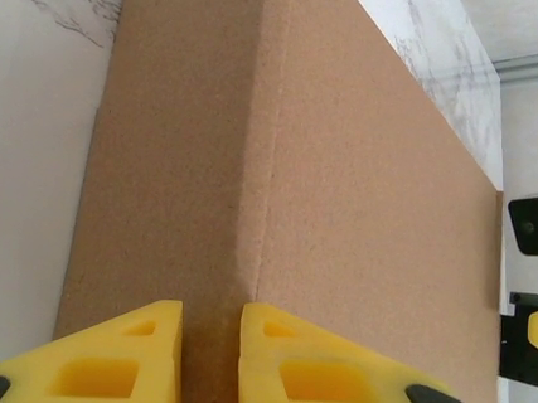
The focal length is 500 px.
What is the projected distance from the fingertips to the cardboard at 309,194 along the approach direction, in centimeters?
=> 3.6 cm.
Looking at the image, is the cardboard at 309,194 situated on the gripper's left or right?
=> Right.
